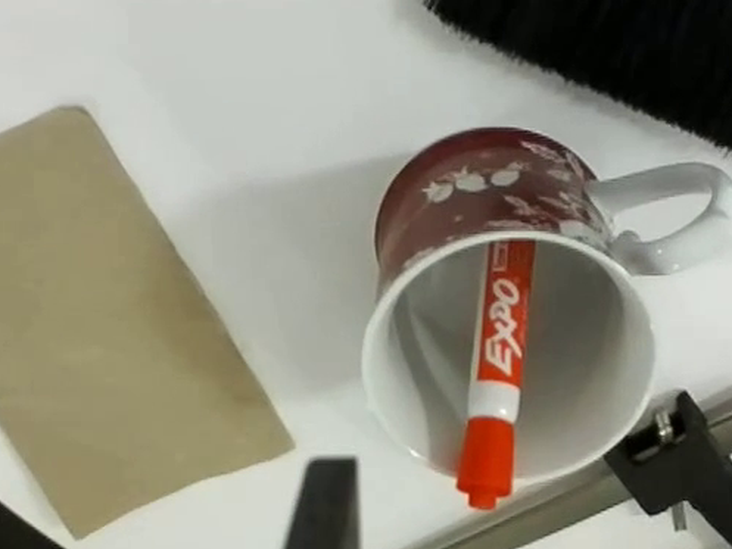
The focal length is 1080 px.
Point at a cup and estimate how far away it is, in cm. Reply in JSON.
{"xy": [497, 184], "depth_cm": 34.8}
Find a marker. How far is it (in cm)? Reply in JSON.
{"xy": [483, 474], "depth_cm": 35.3}
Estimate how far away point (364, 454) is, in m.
0.460
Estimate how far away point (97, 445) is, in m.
0.446
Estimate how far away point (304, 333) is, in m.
0.427
